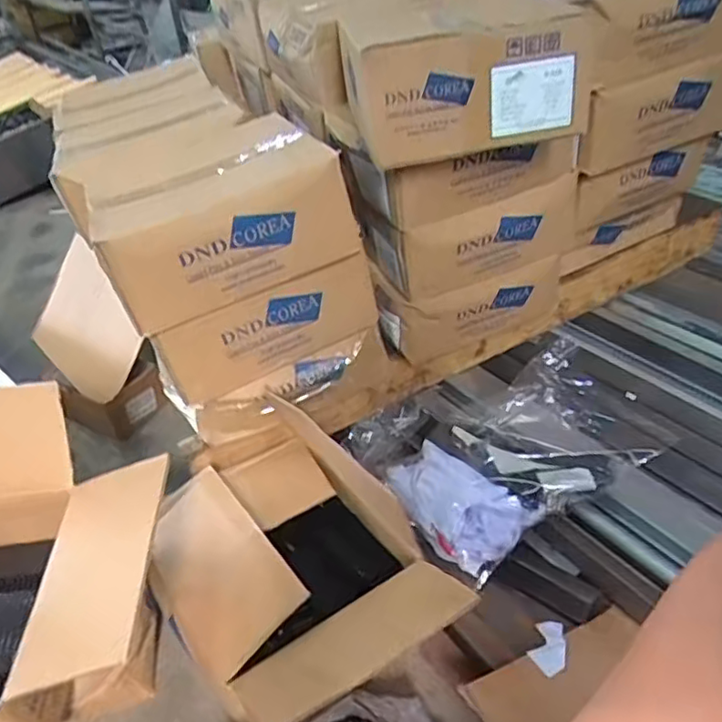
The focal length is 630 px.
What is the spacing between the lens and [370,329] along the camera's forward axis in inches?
37.58

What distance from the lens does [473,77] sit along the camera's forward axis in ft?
2.302

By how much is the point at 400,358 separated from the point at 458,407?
0.134 metres

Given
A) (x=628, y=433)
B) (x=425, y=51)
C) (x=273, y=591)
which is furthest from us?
(x=628, y=433)

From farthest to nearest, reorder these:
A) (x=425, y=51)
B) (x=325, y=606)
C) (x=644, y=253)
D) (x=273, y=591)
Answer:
(x=644, y=253), (x=325, y=606), (x=273, y=591), (x=425, y=51)

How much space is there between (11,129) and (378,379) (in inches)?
76.13

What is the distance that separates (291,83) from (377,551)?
78.2 cm

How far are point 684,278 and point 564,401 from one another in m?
0.666

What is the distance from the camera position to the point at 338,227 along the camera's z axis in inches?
30.73

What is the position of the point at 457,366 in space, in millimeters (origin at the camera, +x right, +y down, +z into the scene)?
(176, 11, 1148)

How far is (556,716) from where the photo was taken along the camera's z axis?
2.342 feet

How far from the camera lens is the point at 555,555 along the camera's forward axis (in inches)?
35.50

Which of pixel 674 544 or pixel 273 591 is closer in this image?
pixel 273 591

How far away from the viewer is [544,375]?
96.1cm

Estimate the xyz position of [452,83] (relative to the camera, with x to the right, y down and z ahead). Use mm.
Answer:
(105, -317, 716)

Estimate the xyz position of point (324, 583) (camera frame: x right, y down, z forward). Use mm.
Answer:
(-50, 307, 864)

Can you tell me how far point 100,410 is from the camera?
117.7cm

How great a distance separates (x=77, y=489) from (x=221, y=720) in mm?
344

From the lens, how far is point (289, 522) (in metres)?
0.918

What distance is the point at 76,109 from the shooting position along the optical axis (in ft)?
3.957

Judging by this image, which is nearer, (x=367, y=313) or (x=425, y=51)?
(x=425, y=51)

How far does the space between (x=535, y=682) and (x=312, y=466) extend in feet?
1.358

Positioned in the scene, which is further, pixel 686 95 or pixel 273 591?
pixel 686 95
